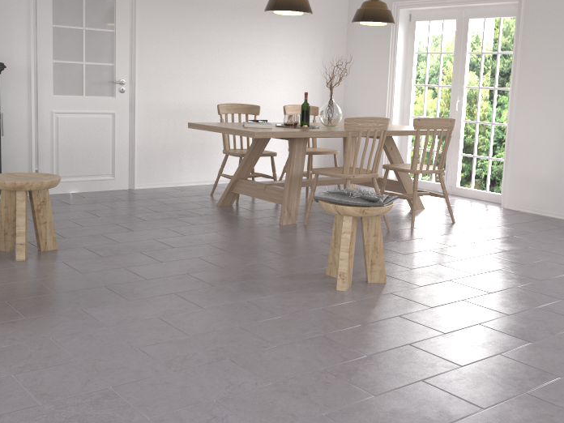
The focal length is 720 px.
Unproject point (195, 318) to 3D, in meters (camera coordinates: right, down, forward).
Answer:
(-0.41, 0.51, 3.47)

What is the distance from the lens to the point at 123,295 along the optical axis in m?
3.79

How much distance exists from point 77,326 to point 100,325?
0.10 m

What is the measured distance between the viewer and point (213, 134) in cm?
774

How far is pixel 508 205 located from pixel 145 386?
5.12 meters

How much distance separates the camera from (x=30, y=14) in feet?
21.0

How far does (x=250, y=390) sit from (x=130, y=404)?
0.44 m

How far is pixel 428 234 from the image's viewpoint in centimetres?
559

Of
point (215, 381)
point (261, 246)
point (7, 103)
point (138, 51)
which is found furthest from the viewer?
point (138, 51)

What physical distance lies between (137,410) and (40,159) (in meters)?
4.66

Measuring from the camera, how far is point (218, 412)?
2500 millimetres

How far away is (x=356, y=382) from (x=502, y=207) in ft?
15.5

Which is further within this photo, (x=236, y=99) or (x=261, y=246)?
(x=236, y=99)

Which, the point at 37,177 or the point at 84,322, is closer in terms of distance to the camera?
the point at 84,322

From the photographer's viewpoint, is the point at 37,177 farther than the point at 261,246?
No

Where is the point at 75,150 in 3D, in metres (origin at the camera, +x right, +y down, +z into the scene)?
(-1.94, -0.58, 6.86)

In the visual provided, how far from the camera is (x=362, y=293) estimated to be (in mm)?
3947

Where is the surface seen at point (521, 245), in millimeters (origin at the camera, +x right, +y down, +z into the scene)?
(1803, 254, 5331)

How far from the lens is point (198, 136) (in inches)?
301

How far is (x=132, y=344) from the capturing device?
310 cm

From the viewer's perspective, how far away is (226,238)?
520cm

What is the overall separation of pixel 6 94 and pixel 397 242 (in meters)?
3.67

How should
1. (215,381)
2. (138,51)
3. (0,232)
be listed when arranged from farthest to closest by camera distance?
(138,51)
(0,232)
(215,381)
